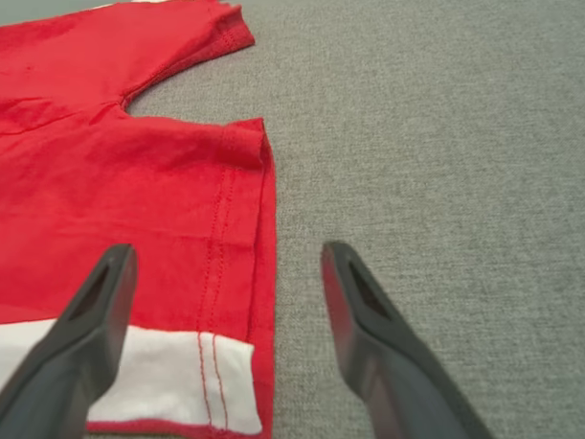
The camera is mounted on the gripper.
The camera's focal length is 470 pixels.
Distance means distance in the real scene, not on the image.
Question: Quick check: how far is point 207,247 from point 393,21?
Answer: 199mm

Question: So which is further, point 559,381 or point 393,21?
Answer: Point 393,21

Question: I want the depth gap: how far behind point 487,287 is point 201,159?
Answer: 35mm

